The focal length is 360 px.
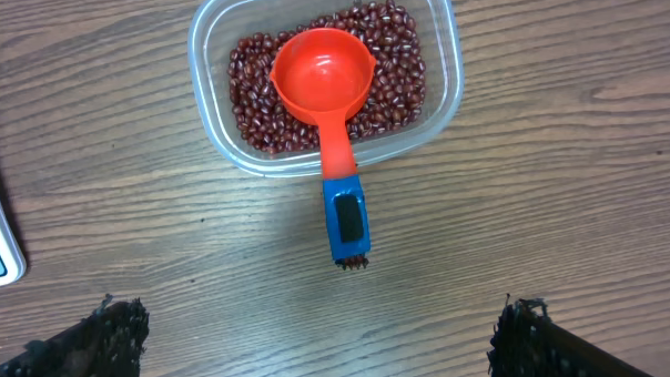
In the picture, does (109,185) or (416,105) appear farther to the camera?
(109,185)

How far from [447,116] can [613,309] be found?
0.255 m

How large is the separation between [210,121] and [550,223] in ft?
0.931

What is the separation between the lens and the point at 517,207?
1.003 feet

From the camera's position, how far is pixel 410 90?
24.8 cm

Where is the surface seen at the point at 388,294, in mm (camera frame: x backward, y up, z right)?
(-305, -89, 45)

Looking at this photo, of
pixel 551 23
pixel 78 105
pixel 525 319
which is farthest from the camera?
pixel 551 23

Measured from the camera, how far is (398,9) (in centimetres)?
24.4

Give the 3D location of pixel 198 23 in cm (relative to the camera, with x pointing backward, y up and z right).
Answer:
(-20.3, 9.4, -7.8)

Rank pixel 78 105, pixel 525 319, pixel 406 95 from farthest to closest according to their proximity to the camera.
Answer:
1. pixel 78 105
2. pixel 406 95
3. pixel 525 319

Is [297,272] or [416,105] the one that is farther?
[297,272]

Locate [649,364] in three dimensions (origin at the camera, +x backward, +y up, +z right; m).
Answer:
(-0.329, -0.158, 0.281)

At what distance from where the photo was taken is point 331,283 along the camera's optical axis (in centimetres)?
30.0

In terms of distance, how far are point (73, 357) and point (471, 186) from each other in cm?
28.8

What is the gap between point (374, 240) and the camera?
0.299 meters

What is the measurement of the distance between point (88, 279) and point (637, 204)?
465mm

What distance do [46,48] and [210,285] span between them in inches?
8.74

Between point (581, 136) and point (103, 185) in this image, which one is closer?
point (103, 185)

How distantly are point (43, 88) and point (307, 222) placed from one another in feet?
0.750

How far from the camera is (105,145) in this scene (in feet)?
0.904

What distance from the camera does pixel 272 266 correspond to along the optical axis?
0.967 ft

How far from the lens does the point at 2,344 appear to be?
283mm

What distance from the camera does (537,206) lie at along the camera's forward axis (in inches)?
12.09
